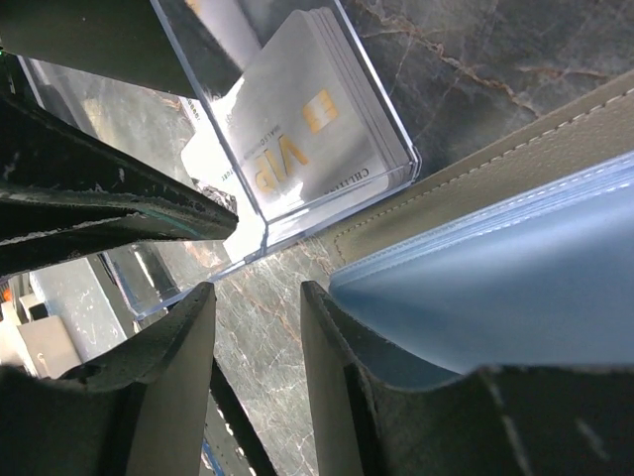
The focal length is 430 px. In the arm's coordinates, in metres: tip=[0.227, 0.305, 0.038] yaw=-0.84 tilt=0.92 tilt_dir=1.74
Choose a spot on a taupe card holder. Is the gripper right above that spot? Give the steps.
Taupe card holder: pixel (477, 169)
Going straight down, the gripper lands at: (319, 259)
Offset right in the image ≈ 0.054 m
Offset up in the image ≈ 0.048 m
Image right, in the arm's axes = (cos(yaw), sin(yaw)) = (cos(-0.84), sin(-0.84)) = (0.667, -0.745)
Image up, in the arm's axes = (-sin(yaw), cos(yaw)) = (0.745, 0.667)
Move = offset right × image right + offset up × image up = 0.054 × (0.667, -0.745) + 0.048 × (0.745, 0.667) = (0.072, -0.008) m
Target = tip + move = (0.227, 0.305) + (0.072, -0.008) = (0.299, 0.297) m
Distance to move = √(0.072² + (-0.008)²) = 0.072 m
Lined up (within 0.02 m)? 0.072 ≥ 0.02, so no
